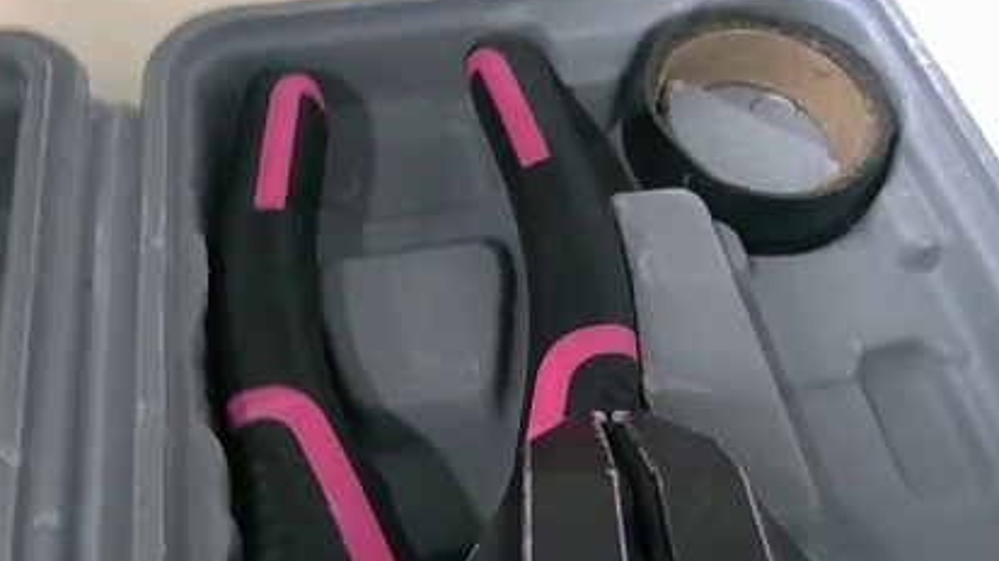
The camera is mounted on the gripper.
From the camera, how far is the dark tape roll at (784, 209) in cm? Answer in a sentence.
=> The dark tape roll at (784, 209) lies at roughly 12.8 cm from the camera.
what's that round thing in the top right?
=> it's a roll of black tape with a cardboard core.
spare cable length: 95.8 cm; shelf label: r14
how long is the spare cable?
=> 95.8 cm
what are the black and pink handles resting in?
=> a grey plastic case
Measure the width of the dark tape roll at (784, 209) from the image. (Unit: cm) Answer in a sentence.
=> From the image, the width of the dark tape roll at (784, 209) is estimated at 4.0 cm.
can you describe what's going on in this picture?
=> it's a close view into a grey molded plastic case holding a tool with black and pink handles and a roll of black tape. dark gripper jaws poke in from the bottom, in front of the handles.
